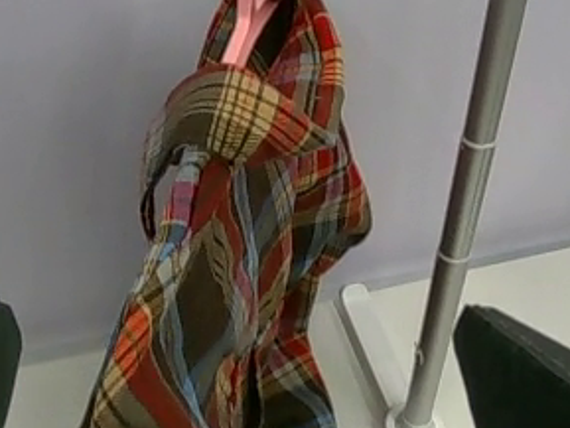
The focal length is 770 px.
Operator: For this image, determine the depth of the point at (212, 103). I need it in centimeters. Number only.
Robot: 30.2
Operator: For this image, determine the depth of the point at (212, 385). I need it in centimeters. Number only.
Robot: 33.7
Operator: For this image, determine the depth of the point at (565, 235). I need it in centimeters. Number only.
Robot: 94.9
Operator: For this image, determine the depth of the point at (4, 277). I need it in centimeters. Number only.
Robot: 72.3
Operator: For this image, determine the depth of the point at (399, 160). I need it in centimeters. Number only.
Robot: 78.4
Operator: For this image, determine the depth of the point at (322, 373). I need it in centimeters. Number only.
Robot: 78.1
